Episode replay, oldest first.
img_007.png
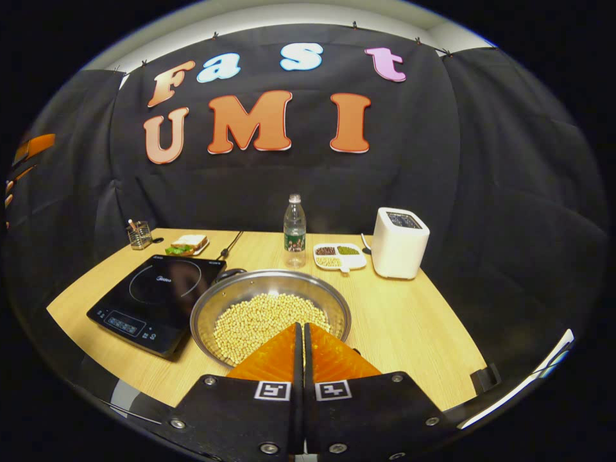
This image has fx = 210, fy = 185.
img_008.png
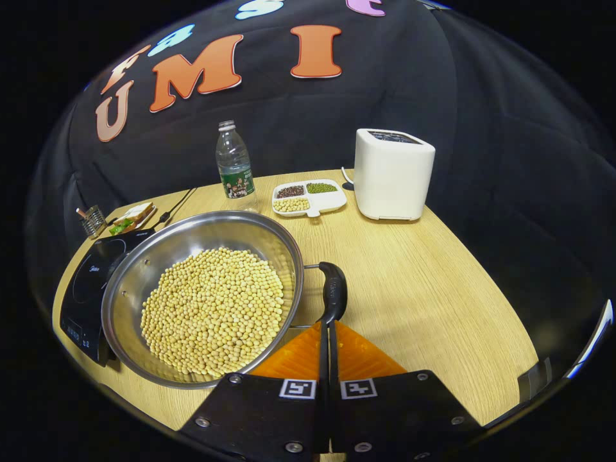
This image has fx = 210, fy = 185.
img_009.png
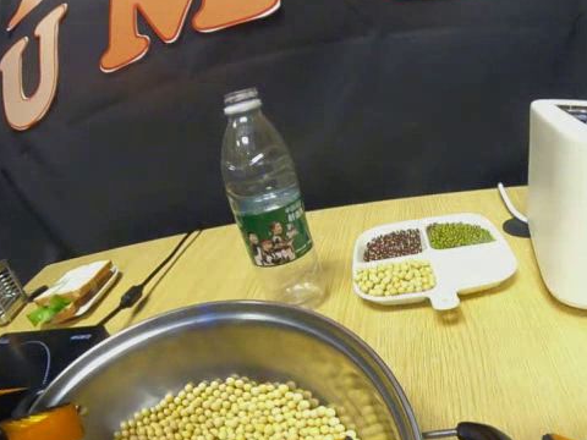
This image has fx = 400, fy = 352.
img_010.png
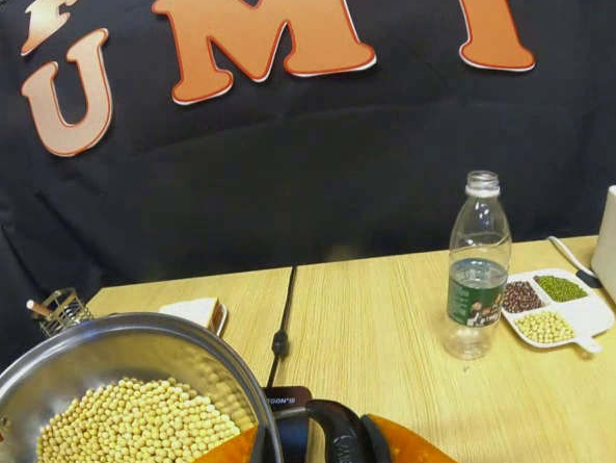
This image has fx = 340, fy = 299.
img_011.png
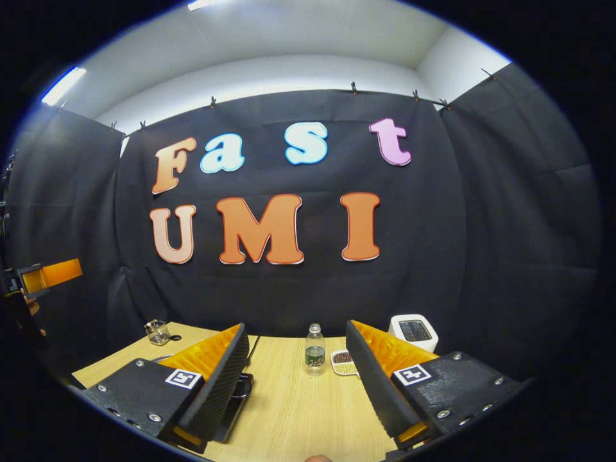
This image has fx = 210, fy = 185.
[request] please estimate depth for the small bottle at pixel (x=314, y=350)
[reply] 19.7 inches
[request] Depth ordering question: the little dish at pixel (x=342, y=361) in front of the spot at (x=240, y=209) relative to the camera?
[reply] Yep
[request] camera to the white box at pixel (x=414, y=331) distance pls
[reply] 19.3 inches
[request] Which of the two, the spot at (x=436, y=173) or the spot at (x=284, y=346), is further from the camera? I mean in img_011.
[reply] The spot at (x=436, y=173)
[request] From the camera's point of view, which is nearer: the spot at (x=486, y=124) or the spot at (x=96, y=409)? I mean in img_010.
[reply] The spot at (x=96, y=409)
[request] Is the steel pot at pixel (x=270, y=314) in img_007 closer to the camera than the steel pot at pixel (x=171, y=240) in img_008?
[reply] Nope
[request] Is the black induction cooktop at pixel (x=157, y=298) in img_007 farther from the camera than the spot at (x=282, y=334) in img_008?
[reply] Yep
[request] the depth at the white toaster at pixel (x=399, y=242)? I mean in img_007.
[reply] 19.4 inches
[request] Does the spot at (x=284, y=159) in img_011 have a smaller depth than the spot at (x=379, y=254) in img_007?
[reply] Nope
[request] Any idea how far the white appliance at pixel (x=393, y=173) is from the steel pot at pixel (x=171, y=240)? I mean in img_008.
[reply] 15.5 inches
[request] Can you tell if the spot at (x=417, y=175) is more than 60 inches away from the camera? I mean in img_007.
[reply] Nope
